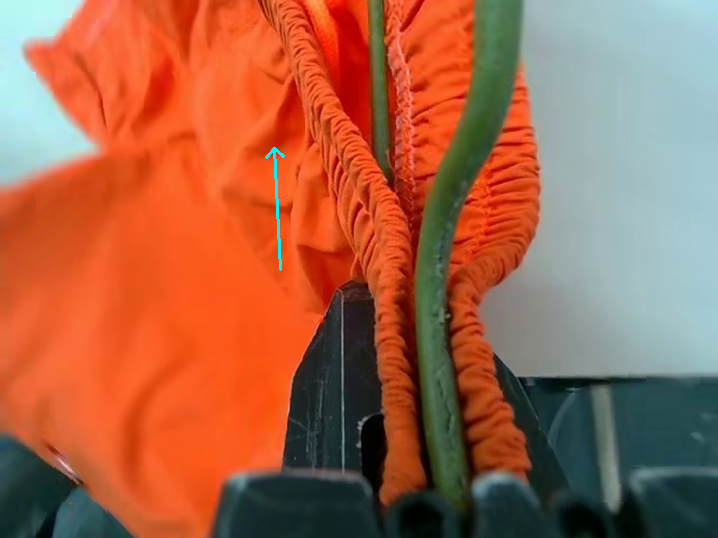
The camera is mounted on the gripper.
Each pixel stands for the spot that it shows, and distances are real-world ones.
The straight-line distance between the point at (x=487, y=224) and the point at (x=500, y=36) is 30 millimetres.
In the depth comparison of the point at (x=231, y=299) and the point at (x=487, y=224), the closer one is the point at (x=487, y=224).
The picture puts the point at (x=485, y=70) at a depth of 69 millimetres.
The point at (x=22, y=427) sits 220 millimetres from the camera.
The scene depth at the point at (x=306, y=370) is 68 millimetres.
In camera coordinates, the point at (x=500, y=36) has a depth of 69 millimetres.
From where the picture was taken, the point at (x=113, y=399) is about 207 millimetres away.
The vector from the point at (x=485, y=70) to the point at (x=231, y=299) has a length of 176 millimetres.
